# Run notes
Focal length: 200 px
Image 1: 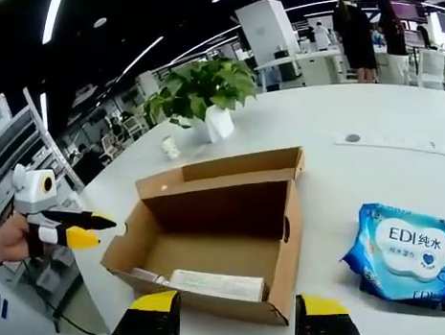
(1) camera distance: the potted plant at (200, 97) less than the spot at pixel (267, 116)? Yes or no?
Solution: yes
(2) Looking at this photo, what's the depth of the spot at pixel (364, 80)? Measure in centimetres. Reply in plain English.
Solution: Around 202.6 cm.
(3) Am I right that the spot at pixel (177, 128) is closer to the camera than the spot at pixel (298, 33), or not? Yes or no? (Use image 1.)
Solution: yes
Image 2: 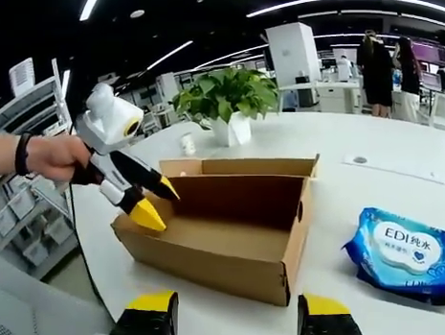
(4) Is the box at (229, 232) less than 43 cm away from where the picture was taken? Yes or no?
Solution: yes
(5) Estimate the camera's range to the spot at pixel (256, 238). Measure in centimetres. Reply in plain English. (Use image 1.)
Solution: Maybe 29.3 cm.
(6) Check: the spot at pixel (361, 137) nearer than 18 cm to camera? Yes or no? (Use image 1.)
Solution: no
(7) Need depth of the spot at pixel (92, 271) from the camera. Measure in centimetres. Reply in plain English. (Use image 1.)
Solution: It's 40.3 cm away.
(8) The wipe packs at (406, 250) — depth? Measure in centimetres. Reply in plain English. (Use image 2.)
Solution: Roughly 15.7 cm.
